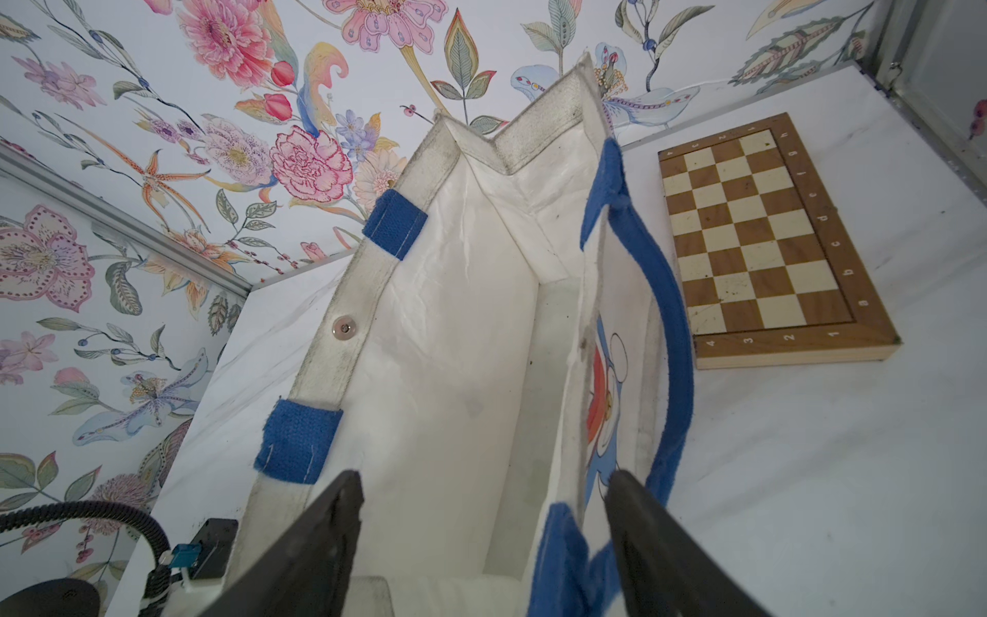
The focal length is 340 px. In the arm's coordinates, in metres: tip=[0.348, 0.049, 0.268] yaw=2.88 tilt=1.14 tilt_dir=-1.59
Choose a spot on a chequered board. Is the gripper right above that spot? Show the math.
Chequered board: at (763, 240)
Going straight down, the gripper lands at: (628, 538)
Error right in the picture ≈ 0.165 m
Error up in the picture ≈ 0.203 m
Picture right, in the arm's axes = (cos(yaw), sin(yaw)) = (cos(2.88), sin(2.88)) = (-0.966, 0.259)
Picture up, in the arm's axes = (-sin(yaw), cos(yaw)) = (-0.259, -0.966)
Move = error right × picture right + error up × picture up = 0.165 × (-0.966, 0.259) + 0.203 × (-0.259, -0.966) = (-0.212, -0.153) m
Target = tip + move = (0.348, 0.049) + (-0.212, -0.153) = (0.136, -0.104) m
Distance to move = √((-0.212)² + (-0.153)²) = 0.261 m
Lined up (within 0.02 m)? 0.261 ≥ 0.02, so no
